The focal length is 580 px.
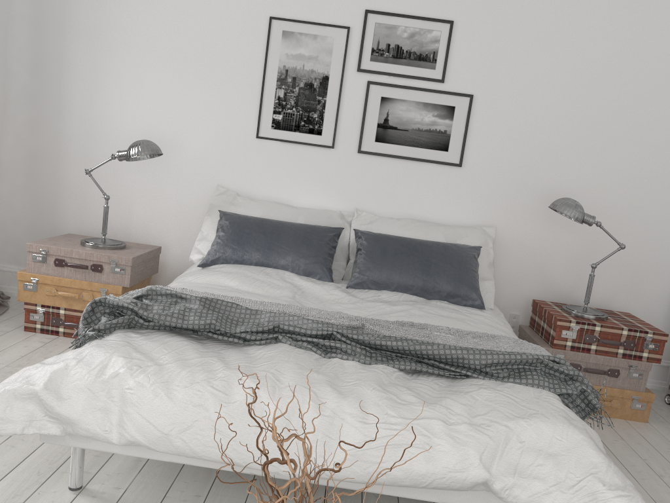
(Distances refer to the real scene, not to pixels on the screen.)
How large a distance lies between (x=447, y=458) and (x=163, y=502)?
3.36 ft

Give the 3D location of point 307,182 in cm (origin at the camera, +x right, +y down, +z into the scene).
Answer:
(-19, -48, 406)

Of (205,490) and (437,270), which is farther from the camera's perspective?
(437,270)

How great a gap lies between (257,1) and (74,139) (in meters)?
1.60

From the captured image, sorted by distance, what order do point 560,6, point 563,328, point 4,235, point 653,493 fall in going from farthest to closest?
point 4,235, point 560,6, point 563,328, point 653,493

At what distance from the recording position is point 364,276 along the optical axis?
3424 mm

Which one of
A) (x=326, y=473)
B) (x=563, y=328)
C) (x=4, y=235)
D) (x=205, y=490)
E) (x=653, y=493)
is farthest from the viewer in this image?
(x=4, y=235)

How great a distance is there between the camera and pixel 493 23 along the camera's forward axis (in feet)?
12.6

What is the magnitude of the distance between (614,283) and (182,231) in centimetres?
307

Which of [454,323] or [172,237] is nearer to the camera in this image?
[454,323]

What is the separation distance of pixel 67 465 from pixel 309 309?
3.85ft

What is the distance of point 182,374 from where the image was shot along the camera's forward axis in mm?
1954

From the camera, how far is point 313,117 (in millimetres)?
3987

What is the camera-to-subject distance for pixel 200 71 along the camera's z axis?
398cm

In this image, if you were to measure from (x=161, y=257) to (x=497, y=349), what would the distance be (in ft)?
8.52

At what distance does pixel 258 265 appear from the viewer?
3.46 m

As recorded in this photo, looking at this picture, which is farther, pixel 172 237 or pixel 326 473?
pixel 172 237

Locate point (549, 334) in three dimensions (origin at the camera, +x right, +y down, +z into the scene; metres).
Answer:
(1.30, 0.50, 3.50)

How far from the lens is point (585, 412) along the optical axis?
2138mm

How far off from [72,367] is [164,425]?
38 cm

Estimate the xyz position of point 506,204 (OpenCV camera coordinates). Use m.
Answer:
(1.19, -0.33, 4.01)

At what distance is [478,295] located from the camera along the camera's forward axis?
341 centimetres

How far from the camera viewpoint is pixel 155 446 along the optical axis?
1.84 m
